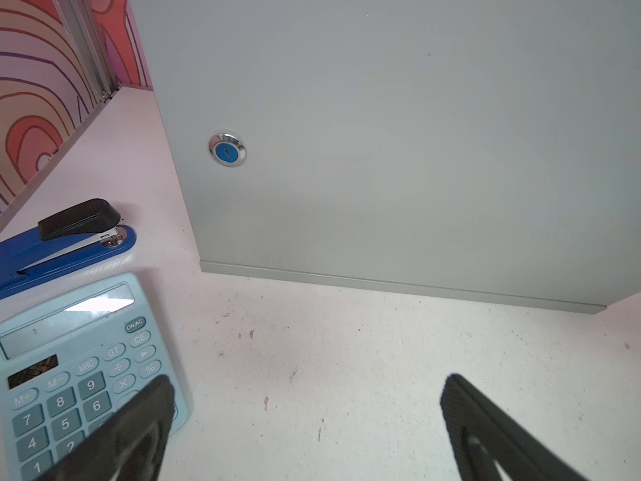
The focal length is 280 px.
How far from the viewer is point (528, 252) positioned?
0.965ft

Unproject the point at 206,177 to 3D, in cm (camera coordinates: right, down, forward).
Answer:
(-9.2, -4.7, 21.6)

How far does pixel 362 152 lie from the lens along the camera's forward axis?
0.199 metres

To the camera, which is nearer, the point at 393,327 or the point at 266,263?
the point at 266,263

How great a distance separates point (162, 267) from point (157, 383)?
263 millimetres

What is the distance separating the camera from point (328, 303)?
0.335m

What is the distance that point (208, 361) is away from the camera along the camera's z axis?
27.6 cm

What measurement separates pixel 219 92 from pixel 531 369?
1.379ft

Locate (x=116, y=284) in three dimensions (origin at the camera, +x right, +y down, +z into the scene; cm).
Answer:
(-19.8, 3.9, 25.9)

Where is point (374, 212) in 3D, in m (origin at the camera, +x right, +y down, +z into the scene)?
(0.047, -0.023, 0.249)

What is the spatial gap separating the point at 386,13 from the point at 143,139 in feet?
1.436

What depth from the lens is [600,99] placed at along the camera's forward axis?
17.1 cm

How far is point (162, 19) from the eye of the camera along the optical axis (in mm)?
136

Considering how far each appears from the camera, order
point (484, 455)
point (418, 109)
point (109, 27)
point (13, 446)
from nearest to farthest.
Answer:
point (484, 455) < point (418, 109) < point (13, 446) < point (109, 27)

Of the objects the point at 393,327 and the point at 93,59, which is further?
the point at 93,59

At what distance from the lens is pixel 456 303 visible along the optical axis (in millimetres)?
372

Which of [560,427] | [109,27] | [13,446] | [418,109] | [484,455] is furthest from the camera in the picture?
[109,27]

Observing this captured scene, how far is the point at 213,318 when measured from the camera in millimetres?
299

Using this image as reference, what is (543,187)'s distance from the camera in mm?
226

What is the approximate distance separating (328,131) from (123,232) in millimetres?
284

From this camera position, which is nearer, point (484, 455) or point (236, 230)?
point (484, 455)

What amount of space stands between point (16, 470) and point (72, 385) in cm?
5.5

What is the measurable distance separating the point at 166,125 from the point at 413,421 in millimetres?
328
